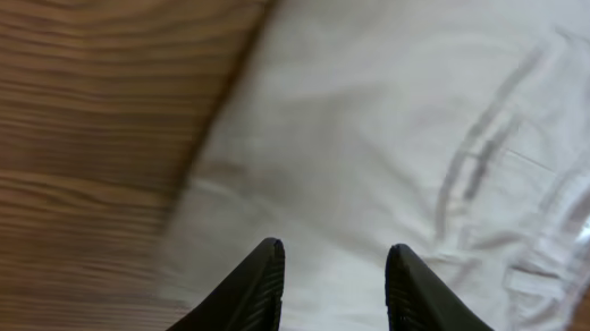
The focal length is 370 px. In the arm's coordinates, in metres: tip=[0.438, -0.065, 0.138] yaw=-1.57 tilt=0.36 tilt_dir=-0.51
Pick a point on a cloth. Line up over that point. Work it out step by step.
Cloth: at (458, 115)
Where the gripper would land: (295, 148)
Error right in the picture ≈ 0.110 m
Error up in the picture ≈ 0.021 m
Picture right, in the arm's axes = (cos(yaw), sin(yaw)) = (cos(-1.57), sin(-1.57)) = (0.001, -1.000)
Picture up, in the arm's axes = (-sin(yaw), cos(yaw)) = (1.000, 0.001)
Move = error right × picture right + error up × picture up = 0.110 × (0.001, -1.000) + 0.021 × (1.000, 0.001) = (0.021, -0.110) m
New position = tip + move = (0.438, -0.065) + (0.021, -0.110) = (0.459, -0.175) m
Length of the move = √(0.021² + (-0.110)²) = 0.112 m
Already lined up (within 0.02 m)? 0.112 ≥ 0.02, so no
